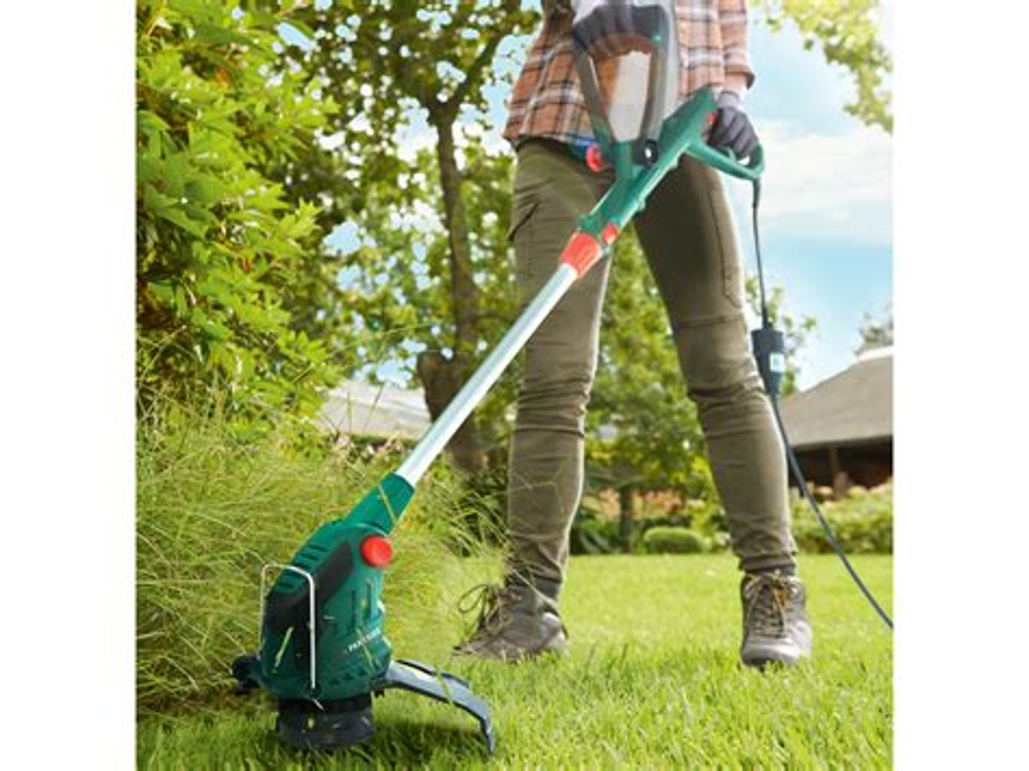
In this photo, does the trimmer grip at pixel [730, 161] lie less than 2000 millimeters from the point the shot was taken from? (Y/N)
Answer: N
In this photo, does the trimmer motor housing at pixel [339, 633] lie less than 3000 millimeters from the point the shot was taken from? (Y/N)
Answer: Y
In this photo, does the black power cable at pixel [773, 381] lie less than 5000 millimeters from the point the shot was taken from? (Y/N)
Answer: Y
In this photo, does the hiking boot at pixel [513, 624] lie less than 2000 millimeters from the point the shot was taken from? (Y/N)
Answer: N
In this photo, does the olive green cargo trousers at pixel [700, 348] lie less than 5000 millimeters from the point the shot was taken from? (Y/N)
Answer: Y
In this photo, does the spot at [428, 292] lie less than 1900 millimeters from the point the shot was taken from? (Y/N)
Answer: N
